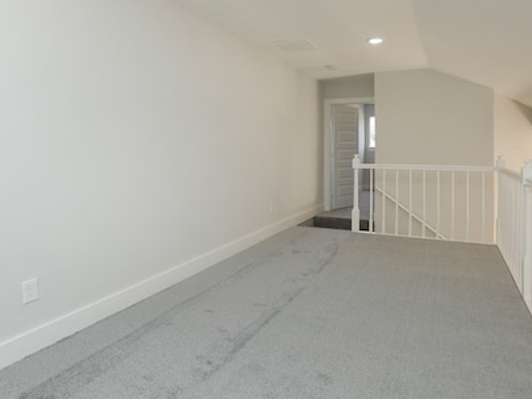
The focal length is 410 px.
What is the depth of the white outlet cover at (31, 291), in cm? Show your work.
Endpoints: (30, 278), (30, 303)
Real span ≈ 12.5 cm
Apparent span = 303 − 278 = 25 px
Depth = focal length × real span ÷ apparent span = 410 × 12.5 ÷ 25 = 205.0 cm
